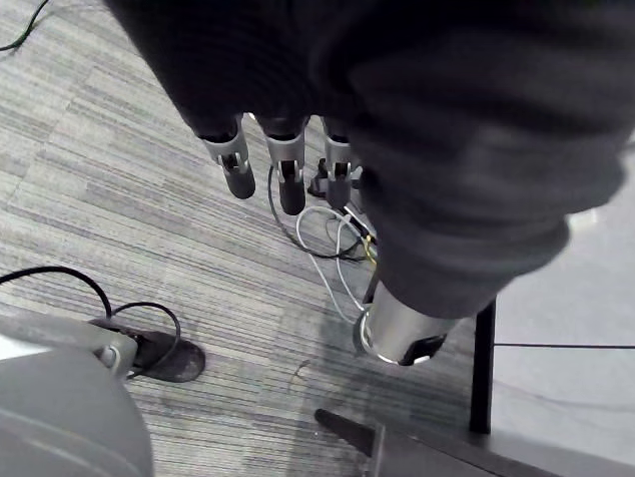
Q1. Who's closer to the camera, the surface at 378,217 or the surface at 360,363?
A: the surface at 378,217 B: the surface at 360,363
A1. A

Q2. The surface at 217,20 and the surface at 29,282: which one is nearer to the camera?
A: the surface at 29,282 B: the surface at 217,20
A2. B

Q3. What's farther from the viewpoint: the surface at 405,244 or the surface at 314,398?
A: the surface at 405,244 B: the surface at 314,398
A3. B

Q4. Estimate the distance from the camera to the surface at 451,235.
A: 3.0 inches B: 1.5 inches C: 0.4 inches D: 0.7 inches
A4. A

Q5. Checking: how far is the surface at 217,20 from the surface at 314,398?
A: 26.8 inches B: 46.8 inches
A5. A

